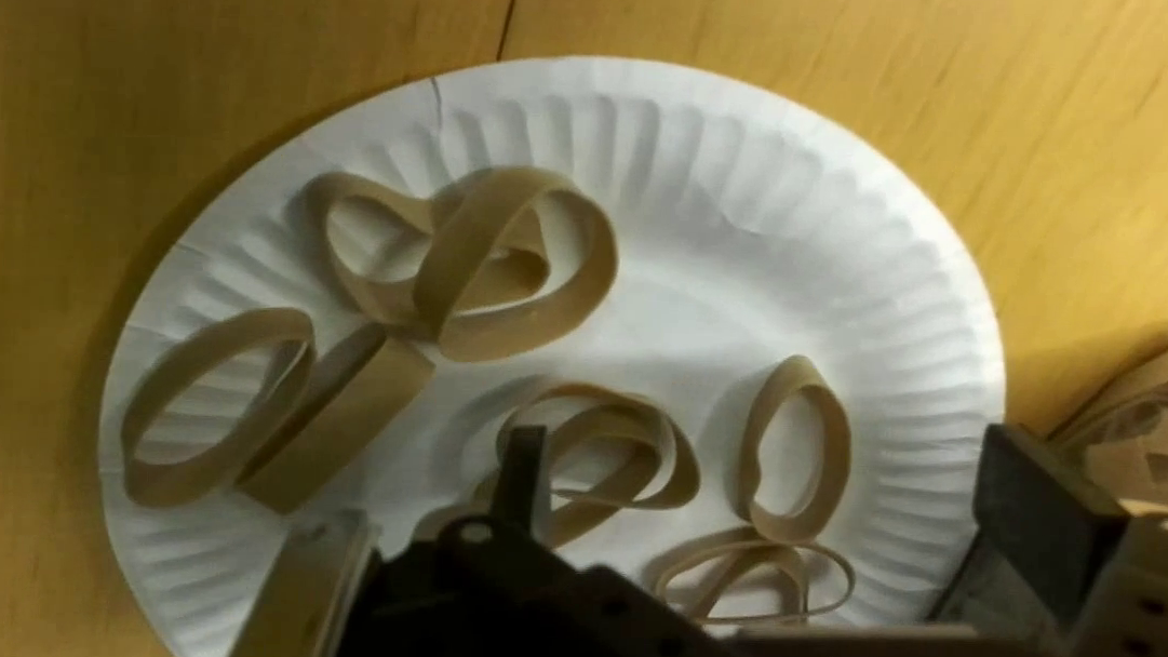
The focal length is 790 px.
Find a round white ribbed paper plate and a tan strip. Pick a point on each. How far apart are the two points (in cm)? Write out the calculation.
Round white ribbed paper plate: at (796, 258), depth ~ 18.6 cm
Tan strip: at (787, 528), depth ~ 22.5 cm
Difference across the image ~ 7.1 cm
Depth difference = 22.5 - 18.6 = 3.9 cm
Distance = sqrt(difference across the image**2 + depth difference**2) = sqrt(7.1**2 + 3.9**2) = 8.1 cm
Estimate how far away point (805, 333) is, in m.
0.20
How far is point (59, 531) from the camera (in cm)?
20.6
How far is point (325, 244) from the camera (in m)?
0.17
